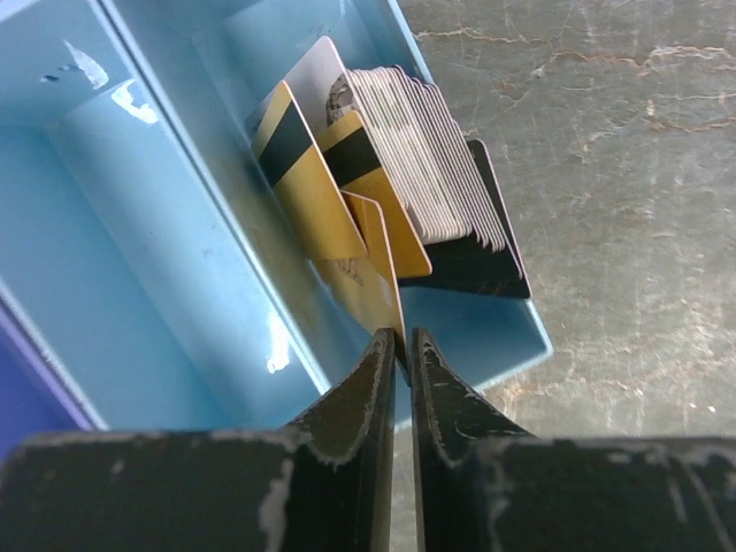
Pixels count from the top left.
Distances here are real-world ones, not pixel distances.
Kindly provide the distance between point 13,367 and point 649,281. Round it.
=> Around 11 in
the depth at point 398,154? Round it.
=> Around 6 in
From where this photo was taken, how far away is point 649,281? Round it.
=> Around 9 in
